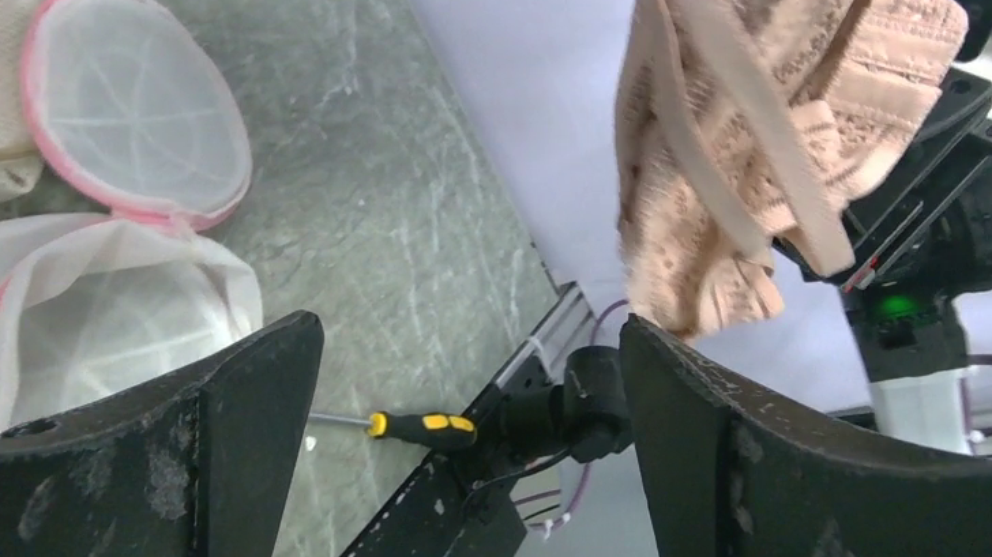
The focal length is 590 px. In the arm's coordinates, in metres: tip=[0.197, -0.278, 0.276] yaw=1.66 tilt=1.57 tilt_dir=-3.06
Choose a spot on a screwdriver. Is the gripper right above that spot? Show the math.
Screwdriver: at (443, 432)
Going straight down, the gripper lands at: (51, 500)
Gap right in the picture ≈ 0.236 m
Gap up in the picture ≈ 0.104 m
Picture right, in the arm's axes = (cos(yaw), sin(yaw)) = (cos(1.66), sin(1.66)) = (-0.089, 0.996)
Picture up, in the arm's axes = (-sin(yaw), cos(yaw)) = (-0.996, -0.089)
Move = gap right × picture right + gap up × picture up = 0.236 × (-0.089, 0.996) + 0.104 × (-0.996, -0.089) = (-0.125, 0.226) m
Goal = tip + move = (0.197, -0.278) + (-0.125, 0.226) = (0.072, -0.052) m
Distance to move = √((-0.125)² + 0.226²) = 0.258 m
Lined up (within 0.02 m)? 0.258 ≥ 0.02, so no
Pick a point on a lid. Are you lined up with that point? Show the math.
Lid: at (130, 105)
Going straight down, the gripper lands at: (51, 500)
Gap right in the picture ≈ -0.060 m (as if seen from straight overhead; perspective puts the point's pixel right of the landing spot)
Gap up in the picture ≈ 0.224 m
Picture right, in the arm's axes = (cos(yaw), sin(yaw)) = (cos(1.66), sin(1.66)) = (-0.089, 0.996)
Picture up, in the arm's axes = (-sin(yaw), cos(yaw)) = (-0.996, -0.089)
Move = gap right × picture right + gap up × picture up = -0.060 × (-0.089, 0.996) + 0.224 × (-0.996, -0.089) = (-0.218, -0.080) m
Goal = tip + move = (0.197, -0.278) + (-0.218, -0.080) = (-0.021, -0.358) m
Distance to move = √((-0.218)² + (-0.080)²) = 0.232 m
Lined up (within 0.02 m)? 0.232 ≥ 0.02, so no
